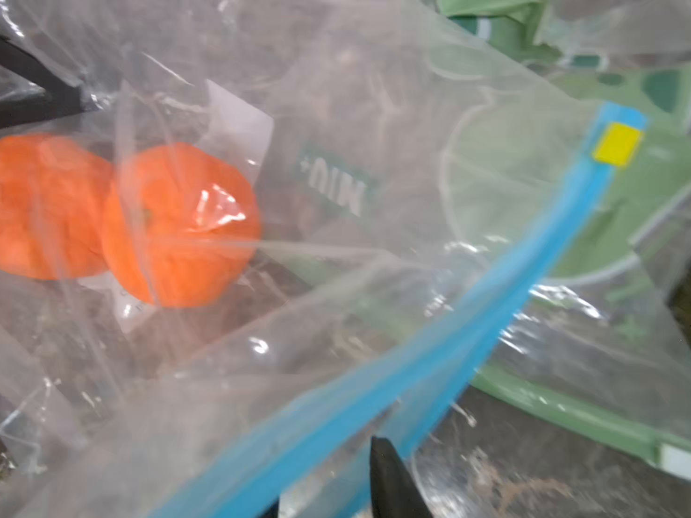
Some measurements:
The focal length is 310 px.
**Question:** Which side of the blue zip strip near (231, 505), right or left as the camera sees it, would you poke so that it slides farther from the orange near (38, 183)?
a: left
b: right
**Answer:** a

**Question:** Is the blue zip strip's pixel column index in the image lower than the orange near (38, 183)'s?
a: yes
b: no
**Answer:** b

